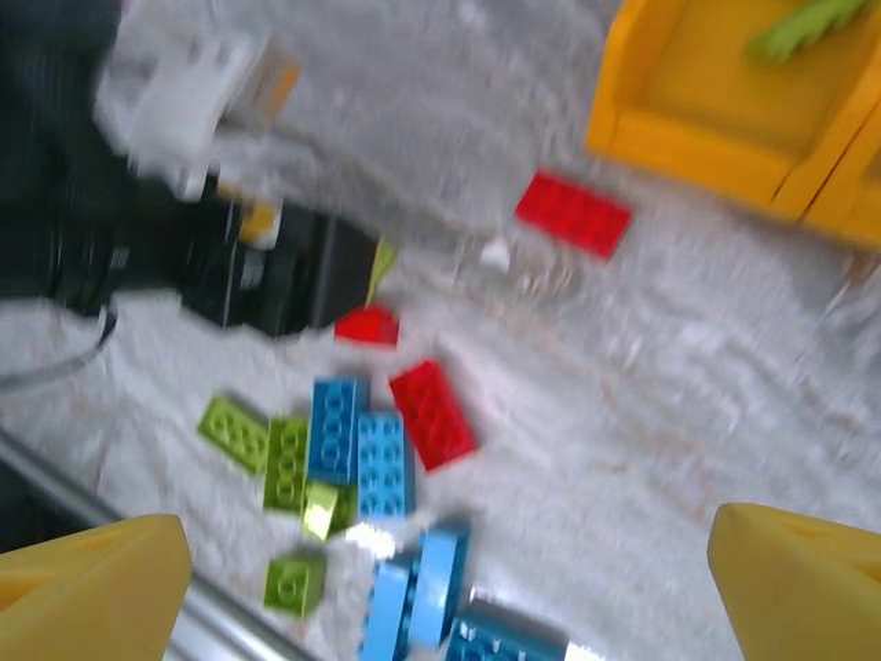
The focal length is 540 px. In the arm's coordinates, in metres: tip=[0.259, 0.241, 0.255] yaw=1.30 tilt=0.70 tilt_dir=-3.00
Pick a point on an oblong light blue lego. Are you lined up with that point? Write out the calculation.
Oblong light blue lego: at (399, 605)
Spot straight below the gripper: (576, 461)
Offset right in the image ≈ -0.103 m
Offset up in the image ≈ -0.079 m
Image right, in the arm's axes = (cos(yaw), sin(yaw)) = (cos(1.30), sin(1.30)) = (0.267, 0.964)
Image up, in the arm's axes = (-sin(yaw), cos(yaw)) = (-0.964, 0.267)
Move = offset right * image right + offset up * image up = -0.103 * (0.267, 0.964) + (-0.079) * (-0.964, 0.267) = (0.049, -0.120) m
Target = tip + move = (0.259, 0.241) + (0.049, -0.120) = (0.308, 0.121) m
Distance to move = sqrt(0.049^2 + (-0.120)^2) = 0.130 m
Lined up (within 0.02 m)? 0.130 >= 0.02, so no
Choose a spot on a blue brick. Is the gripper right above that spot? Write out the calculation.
Blue brick: at (337, 398)
Spot straight below the gripper: (576, 461)
Offset right in the image ≈ -0.149 m
Offset up in the image ≈ 0.042 m
Image right, in the arm's axes = (cos(yaw), sin(yaw)) = (cos(1.30), sin(1.30)) = (0.267, 0.964)
Image up, in the arm's axes = (-sin(yaw), cos(yaw)) = (-0.964, 0.267)
Move = offset right * image right + offset up * image up = -0.149 * (0.267, 0.964) + 0.042 * (-0.964, 0.267) = (-0.080, -0.132) m
Target = tip + move = (0.259, 0.241) + (-0.080, -0.132) = (0.179, 0.109) m
Distance to move = sqrt((-0.080)^2 + (-0.132)^2) = 0.154 m
Lined up (within 0.02 m)? 0.154 >= 0.02, so no
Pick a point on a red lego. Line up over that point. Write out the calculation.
Red lego: at (560, 207)
Spot straight below the gripper: (576, 461)
Offset right in the image ≈ 0.002 m
Offset up in the image ≈ 0.150 m
Image right, in the arm's axes = (cos(yaw), sin(yaw)) = (cos(1.30), sin(1.30)) = (0.267, 0.964)
Image up, in the arm's axes = (-sin(yaw), cos(yaw)) = (-0.964, 0.267)
Move = offset right * image right + offset up * image up = 0.002 * (0.267, 0.964) + 0.150 * (-0.964, 0.267) = (-0.144, 0.042) m
Target = tip + move = (0.259, 0.241) + (-0.144, 0.042) = (0.115, 0.283) m
Distance to move = sqrt((-0.144)^2 + 0.042^2) = 0.150 m
Lined up already (within 0.02 m)? 0.150 >= 0.02, so no
